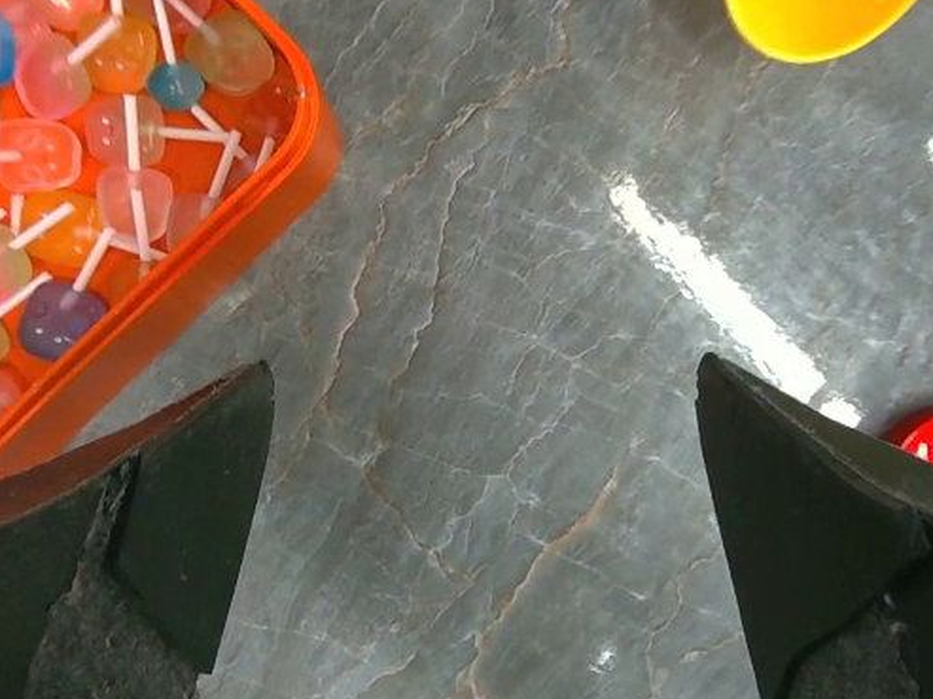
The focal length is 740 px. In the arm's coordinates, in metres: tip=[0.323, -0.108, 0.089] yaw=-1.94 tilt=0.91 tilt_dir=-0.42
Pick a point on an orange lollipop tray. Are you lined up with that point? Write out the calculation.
Orange lollipop tray: at (282, 190)
Spot straight below the gripper: (471, 355)
Error right in the picture ≈ -0.048 m
Error up in the picture ≈ 0.043 m
Picture right, in the arm's axes = (cos(yaw), sin(yaw)) = (cos(-1.94), sin(-1.94)) = (-0.361, -0.933)
Picture up, in the arm's axes = (-sin(yaw), cos(yaw)) = (0.933, -0.361)
Move = error right * picture right + error up * picture up = -0.048 * (-0.361, -0.933) + 0.043 * (0.933, -0.361) = (0.057, 0.029) m
Target = tip + move = (0.323, -0.108) + (0.057, 0.029) = (0.380, -0.079) m
Distance to move = sqrt(0.057^2 + 0.029^2) = 0.064 m
Lined up (within 0.02 m)? 0.064 >= 0.02, so no
